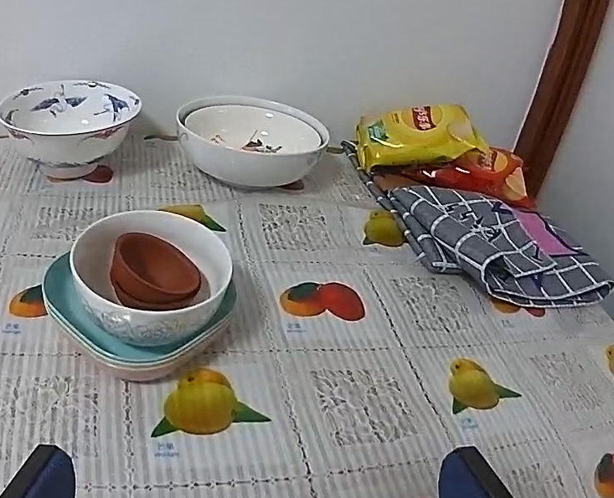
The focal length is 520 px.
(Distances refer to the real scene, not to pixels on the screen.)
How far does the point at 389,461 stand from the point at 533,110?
2.444ft

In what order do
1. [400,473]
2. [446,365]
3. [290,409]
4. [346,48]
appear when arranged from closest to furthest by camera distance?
[400,473] → [290,409] → [446,365] → [346,48]

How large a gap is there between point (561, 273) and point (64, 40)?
0.708m

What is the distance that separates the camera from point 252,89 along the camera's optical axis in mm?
723

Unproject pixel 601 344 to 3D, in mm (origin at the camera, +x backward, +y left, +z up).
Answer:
(-547, -362, -103)

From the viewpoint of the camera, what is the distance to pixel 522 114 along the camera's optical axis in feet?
2.866

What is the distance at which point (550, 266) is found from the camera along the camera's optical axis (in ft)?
1.962

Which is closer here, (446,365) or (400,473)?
(400,473)

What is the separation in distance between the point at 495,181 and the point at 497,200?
52 mm

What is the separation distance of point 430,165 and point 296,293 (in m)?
0.345

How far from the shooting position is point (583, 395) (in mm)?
465

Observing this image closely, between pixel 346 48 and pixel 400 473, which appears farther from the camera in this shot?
pixel 346 48

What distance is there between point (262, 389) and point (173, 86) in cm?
47.7

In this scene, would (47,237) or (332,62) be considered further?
(332,62)

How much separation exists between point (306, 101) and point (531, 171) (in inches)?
17.57

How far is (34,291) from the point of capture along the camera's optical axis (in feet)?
1.342

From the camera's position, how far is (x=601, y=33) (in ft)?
2.399

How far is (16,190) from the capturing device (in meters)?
0.526

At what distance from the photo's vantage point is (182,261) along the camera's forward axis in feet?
1.327

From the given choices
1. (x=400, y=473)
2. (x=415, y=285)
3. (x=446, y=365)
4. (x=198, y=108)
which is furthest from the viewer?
(x=198, y=108)

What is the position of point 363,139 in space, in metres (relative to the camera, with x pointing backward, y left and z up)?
(-0.717, -0.081, 0.156)

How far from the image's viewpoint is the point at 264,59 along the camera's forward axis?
0.700 m

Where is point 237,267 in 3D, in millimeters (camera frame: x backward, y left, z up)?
(-500, 67, -18)
